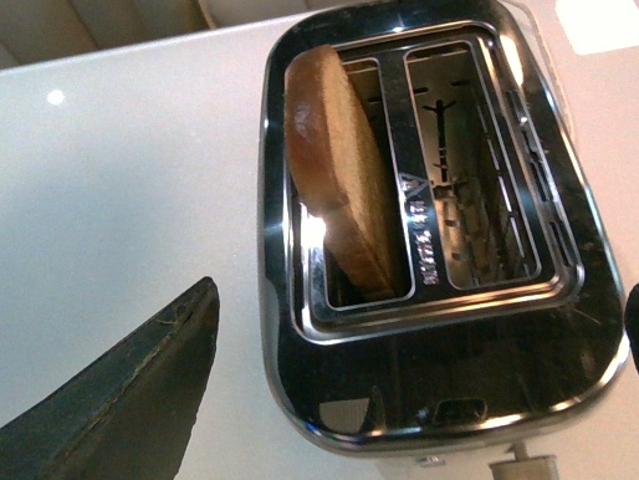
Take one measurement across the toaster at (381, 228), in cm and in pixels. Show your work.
Real size ≈ 15.0 cm
Opposite edges: (261, 246), (592, 197)
Size in the image = √((592 − 261)² + (246 − 197)²) = 335 px
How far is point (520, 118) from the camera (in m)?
0.246
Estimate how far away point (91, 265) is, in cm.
46.5
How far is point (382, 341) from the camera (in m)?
0.194
